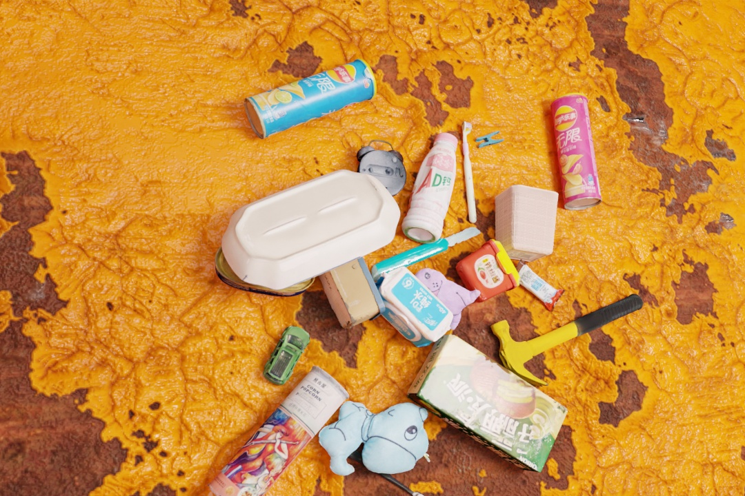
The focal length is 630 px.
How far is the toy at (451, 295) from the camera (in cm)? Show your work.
Opposite edges: (418, 270), (456, 328)
Actual span ≈ 11.3 cm
Span in pixels = √((456 - 418)² + (328 - 270)²) = 69 px
Distance = focal length · actual span / span in pixels = 630 · 11.3 / 69 = 103.2 cm
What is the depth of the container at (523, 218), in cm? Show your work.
Opposite edges: (526, 185), (526, 261)
Actual span ≈ 13.2 cm
Span in pixels = 261 - 185 = 76 px
Distance = focal length · actual span / span in pixels = 630 · 13.2 / 76 = 109.4 cm
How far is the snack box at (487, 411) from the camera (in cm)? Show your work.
Opposite edges: (424, 361), (553, 445)
Actual span ≈ 24.5 cm
Span in pixels = √((553 - 424)² + (445 - 361)²) = 154 px
Distance = focal length · actual span / span in pixels = 630 · 24.5 / 154 = 100.2 cm
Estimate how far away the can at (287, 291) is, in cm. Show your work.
Opposite edges: (215, 259), (307, 288)
Actual span ≈ 14.7 cm
Span in pixels = √((307 - 215)² + (288 - 259)²) = 96 px
Distance = focal length · actual span / span in pixels = 630 · 14.7 / 96 = 96.5 cm
